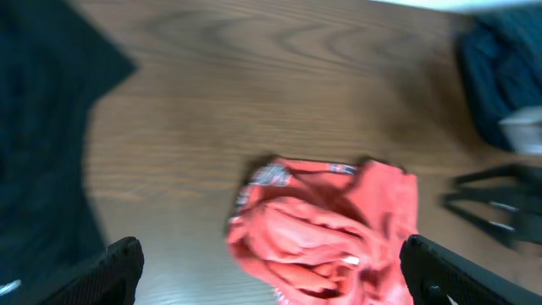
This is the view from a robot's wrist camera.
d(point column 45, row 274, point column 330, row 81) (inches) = 18.5
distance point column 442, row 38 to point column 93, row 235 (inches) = 27.9
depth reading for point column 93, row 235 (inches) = 13.1
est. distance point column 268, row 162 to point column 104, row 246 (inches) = 9.4
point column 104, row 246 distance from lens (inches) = 13.2
